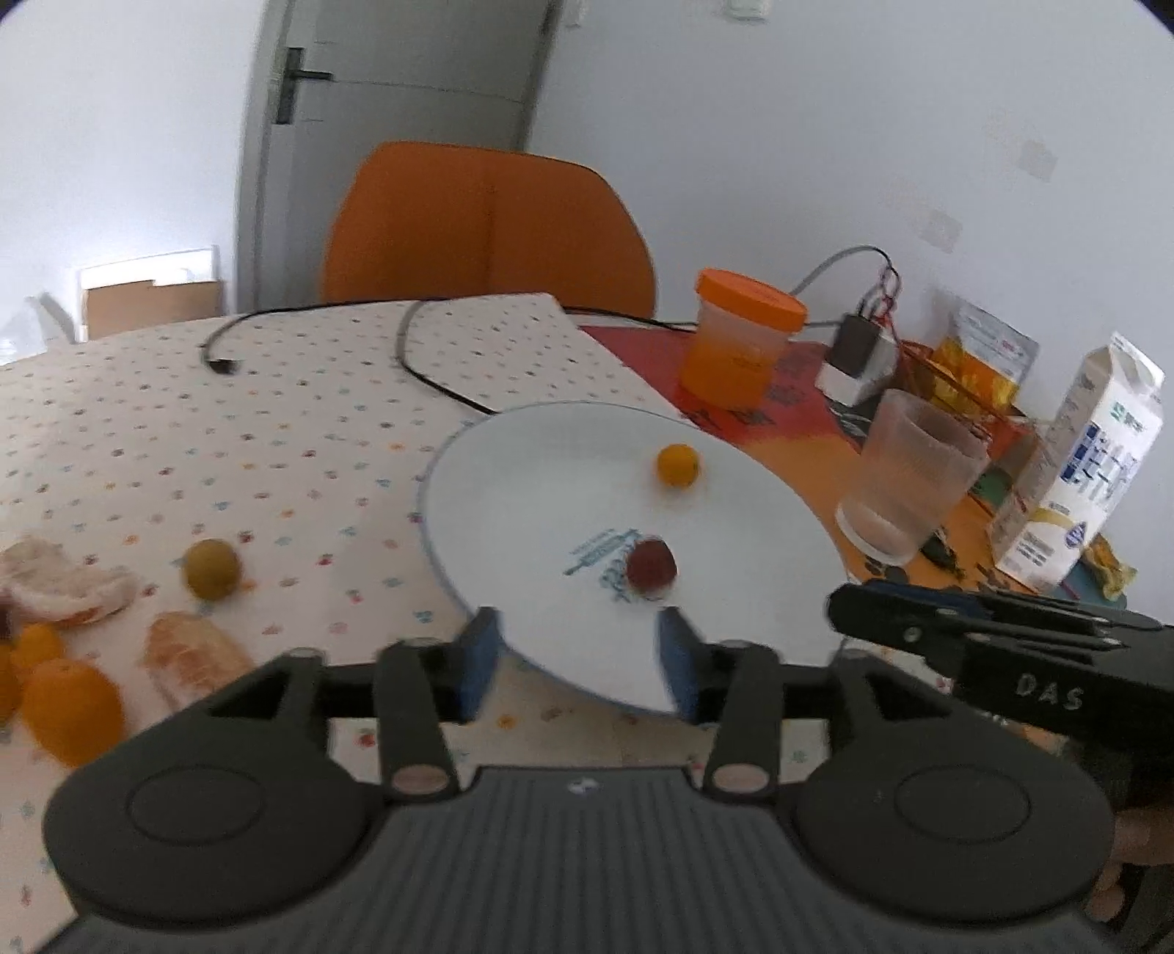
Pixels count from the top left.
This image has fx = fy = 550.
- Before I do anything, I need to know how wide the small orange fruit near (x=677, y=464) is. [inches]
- Side to side, the width of the small orange fruit near (x=677, y=464) is about 1.0 in.
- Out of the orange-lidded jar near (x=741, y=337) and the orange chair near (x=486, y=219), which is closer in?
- When the orange-lidded jar near (x=741, y=337) and the orange chair near (x=486, y=219) are compared by distance to the camera, the closer is the orange-lidded jar.
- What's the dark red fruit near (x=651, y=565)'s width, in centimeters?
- In reality, the dark red fruit near (x=651, y=565) is 2.3 cm wide.
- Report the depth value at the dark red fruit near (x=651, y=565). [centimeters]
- The estimated depth of the dark red fruit near (x=651, y=565) from the camera is 24.6 cm.
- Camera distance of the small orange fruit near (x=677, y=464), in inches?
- The distance between the lens and the small orange fruit near (x=677, y=464) is 12.0 in.
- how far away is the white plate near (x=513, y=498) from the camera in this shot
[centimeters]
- In this image, the depth of the white plate near (x=513, y=498) is roughly 27.2 cm.
